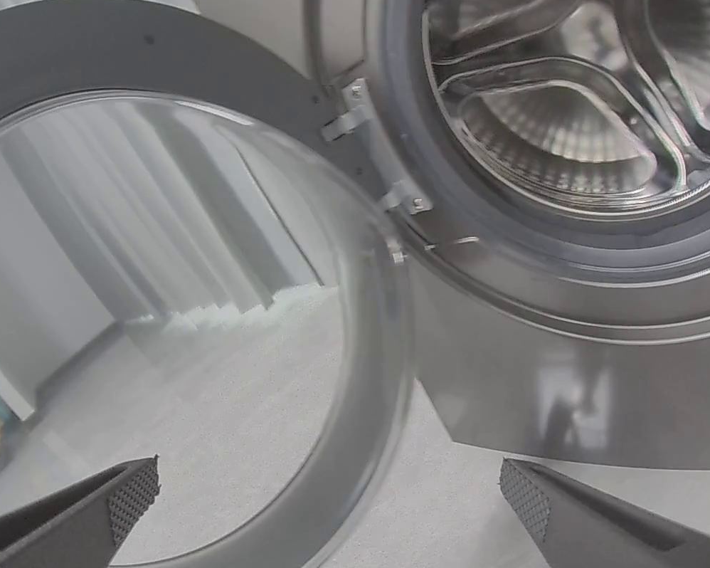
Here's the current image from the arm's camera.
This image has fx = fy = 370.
Estimate the distance between the camera and the spot at (188, 67). I need it in cm. Just the number.

19.8

What distance is the spot at (557, 270) from the camera at, in cm? Just the number.

27.2

What depth does the camera see the spot at (642, 457) at, in cm? Just the number.

34.8

If I'm looking through this camera, how far away is the spot at (379, 192), in cm? Just the number.

31.1

